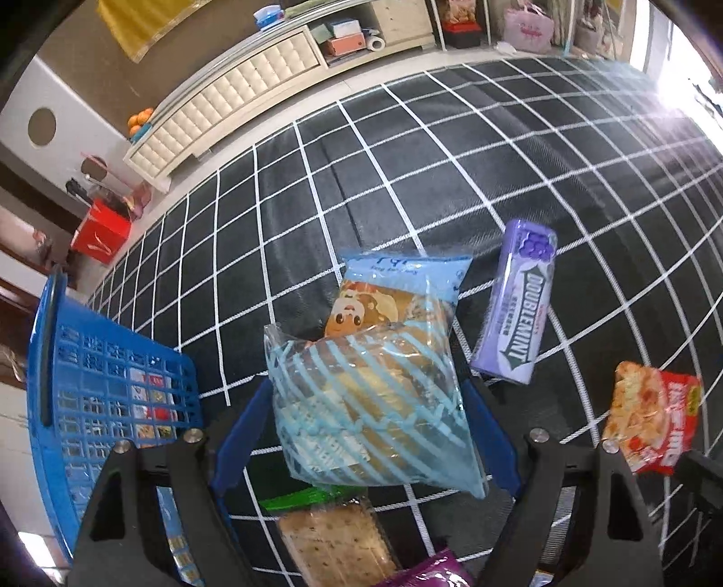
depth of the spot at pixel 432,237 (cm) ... 15.6
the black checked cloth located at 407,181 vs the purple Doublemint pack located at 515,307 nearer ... purple Doublemint pack
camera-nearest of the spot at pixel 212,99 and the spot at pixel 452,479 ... spot at pixel 452,479
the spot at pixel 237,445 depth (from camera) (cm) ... 7.4
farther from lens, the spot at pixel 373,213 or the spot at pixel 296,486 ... spot at pixel 373,213
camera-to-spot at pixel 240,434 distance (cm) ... 7.6
